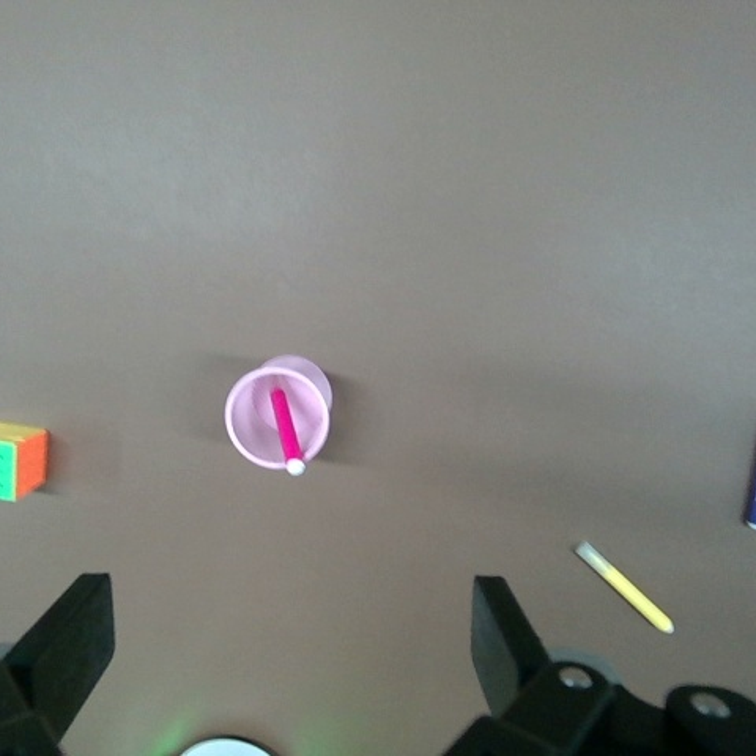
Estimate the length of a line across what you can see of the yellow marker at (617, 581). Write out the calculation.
True size ≈ 13.7 cm
Endpoints: (579, 545), (672, 632)
Size in the image = √((672 - 579)² + (632 - 545)²) = 127 px
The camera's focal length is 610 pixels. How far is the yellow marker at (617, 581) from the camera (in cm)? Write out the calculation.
Distance = focal length · true size / size in the image = 610 · 13.7 / 127 = 65.8 cm
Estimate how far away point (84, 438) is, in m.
0.65
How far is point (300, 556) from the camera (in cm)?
65.8
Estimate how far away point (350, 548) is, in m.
0.65
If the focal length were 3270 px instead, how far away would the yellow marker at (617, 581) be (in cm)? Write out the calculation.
Distance = focal length · true size / size in the image = 3270 · 13.7 / 127 = 352.7 cm
